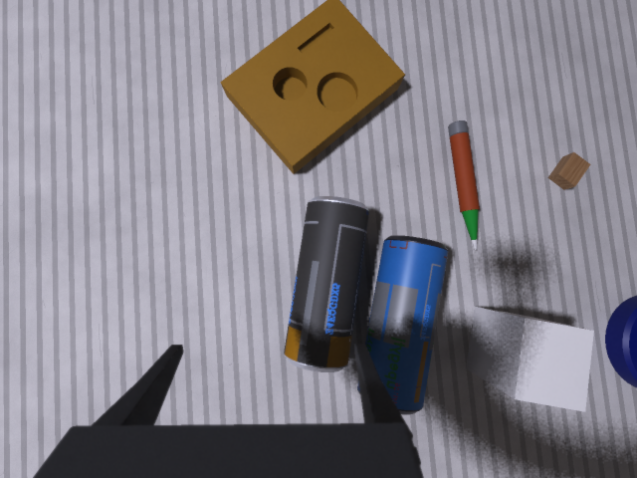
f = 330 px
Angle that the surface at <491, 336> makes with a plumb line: 0 deg
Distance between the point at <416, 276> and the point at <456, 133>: 0.145 metres
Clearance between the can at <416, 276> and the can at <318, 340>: 0.012 metres
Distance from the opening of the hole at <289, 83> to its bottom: 0.016 metres
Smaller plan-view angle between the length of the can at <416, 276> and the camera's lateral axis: 79 deg
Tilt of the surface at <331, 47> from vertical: 90 deg
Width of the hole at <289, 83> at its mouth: 0.030 metres
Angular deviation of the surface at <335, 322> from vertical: 69 deg
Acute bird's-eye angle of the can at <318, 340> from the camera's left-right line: 81 deg
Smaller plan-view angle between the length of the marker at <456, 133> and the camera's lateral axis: 84 deg
